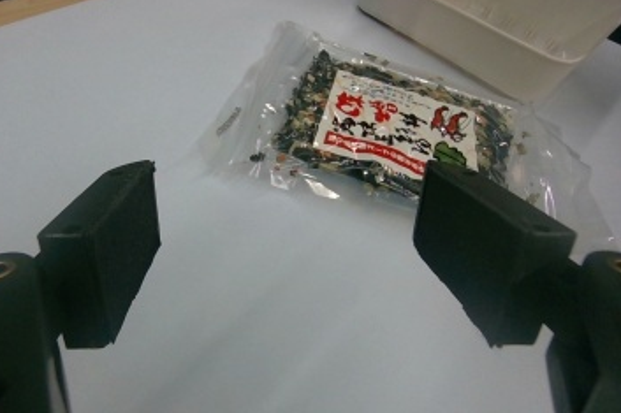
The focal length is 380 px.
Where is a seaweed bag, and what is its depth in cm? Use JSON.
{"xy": [335, 122], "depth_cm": 28.7}
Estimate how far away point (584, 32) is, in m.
0.376
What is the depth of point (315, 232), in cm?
24.7
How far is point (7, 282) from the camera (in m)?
0.067
